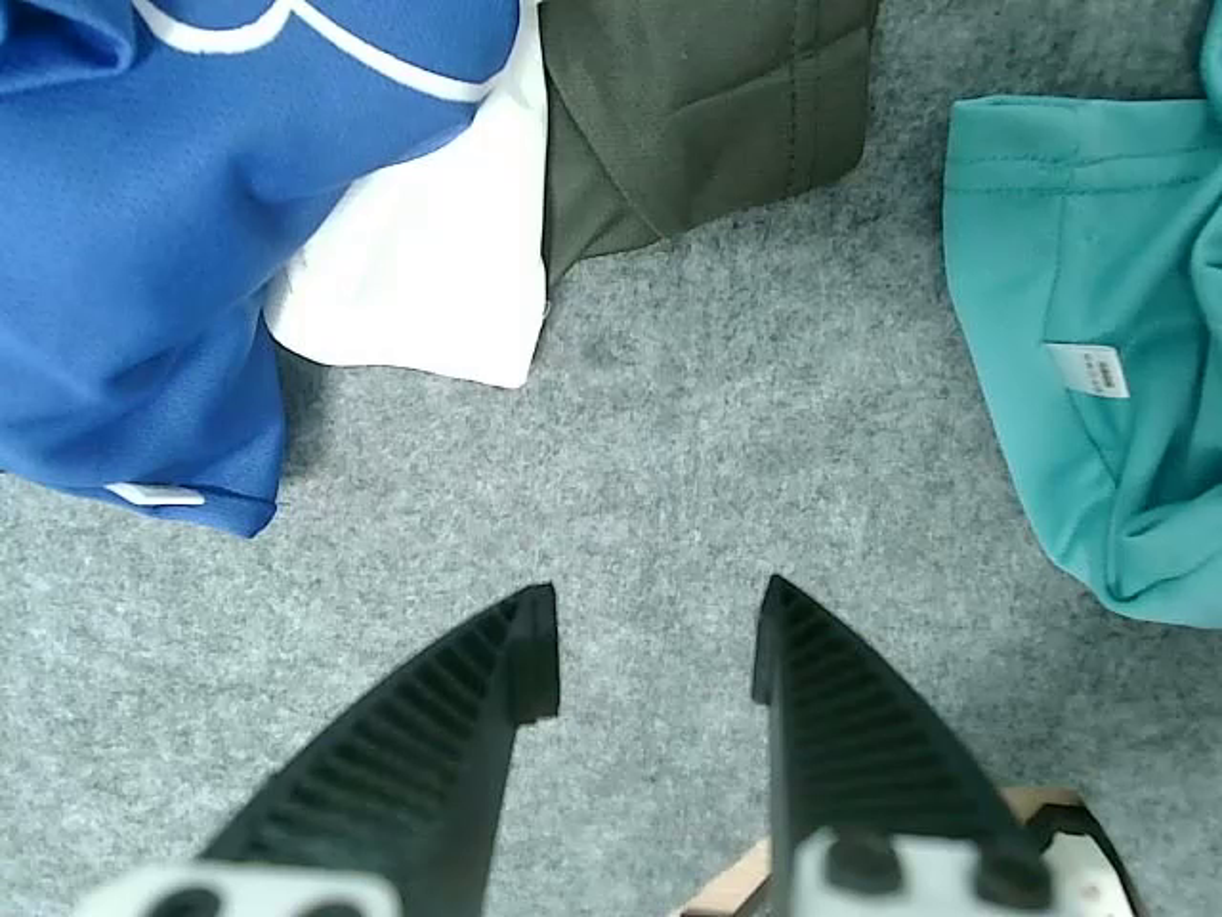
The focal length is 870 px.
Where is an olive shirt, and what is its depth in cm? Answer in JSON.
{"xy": [697, 94], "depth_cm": 17.2}
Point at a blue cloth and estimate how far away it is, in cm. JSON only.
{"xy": [210, 211], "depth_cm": 14.3}
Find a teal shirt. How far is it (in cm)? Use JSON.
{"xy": [1108, 365], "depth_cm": 19.5}
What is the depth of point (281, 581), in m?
0.22
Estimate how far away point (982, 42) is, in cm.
17.3
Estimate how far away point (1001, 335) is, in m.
0.20
